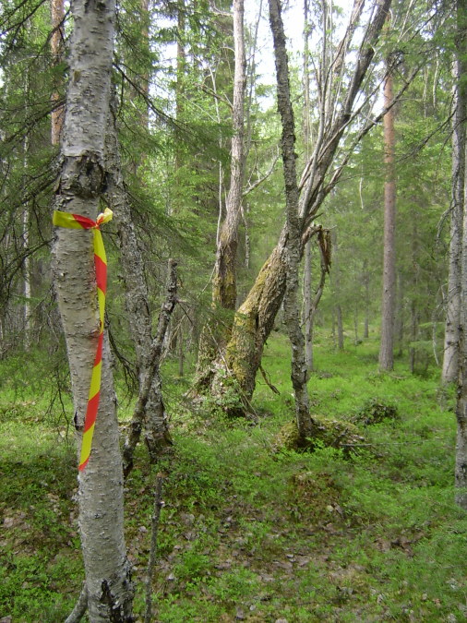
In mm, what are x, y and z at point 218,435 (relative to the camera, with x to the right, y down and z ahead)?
(-252, 2050, 6922)

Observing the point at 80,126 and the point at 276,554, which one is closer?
the point at 80,126

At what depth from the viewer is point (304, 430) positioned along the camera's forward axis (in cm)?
647

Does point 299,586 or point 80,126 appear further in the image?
point 299,586

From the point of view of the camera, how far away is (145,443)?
19.2 ft

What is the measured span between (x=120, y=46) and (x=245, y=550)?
20.2 ft

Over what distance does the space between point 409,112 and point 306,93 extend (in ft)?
29.1

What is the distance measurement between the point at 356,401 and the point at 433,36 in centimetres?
764

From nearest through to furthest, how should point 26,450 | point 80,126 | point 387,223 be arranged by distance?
point 80,126, point 26,450, point 387,223

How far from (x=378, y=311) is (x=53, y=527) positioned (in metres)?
24.7

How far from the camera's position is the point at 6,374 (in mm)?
4762

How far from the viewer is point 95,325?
6.82 ft

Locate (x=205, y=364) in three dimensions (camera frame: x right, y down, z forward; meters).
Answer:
(-0.58, 1.09, 8.64)

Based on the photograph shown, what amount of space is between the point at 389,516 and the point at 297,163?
1488 centimetres

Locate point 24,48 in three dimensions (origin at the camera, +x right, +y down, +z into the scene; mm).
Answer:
(-2171, -2732, 4336)

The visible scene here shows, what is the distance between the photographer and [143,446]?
19.9ft

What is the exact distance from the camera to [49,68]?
14.5ft

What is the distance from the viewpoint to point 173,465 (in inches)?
216

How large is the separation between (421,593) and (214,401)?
493 centimetres

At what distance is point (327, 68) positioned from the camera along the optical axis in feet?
20.2

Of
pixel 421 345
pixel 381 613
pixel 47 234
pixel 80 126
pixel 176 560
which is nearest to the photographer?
pixel 80 126

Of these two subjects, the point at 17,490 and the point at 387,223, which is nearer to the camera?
the point at 17,490

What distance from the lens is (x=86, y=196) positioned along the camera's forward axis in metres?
2.02
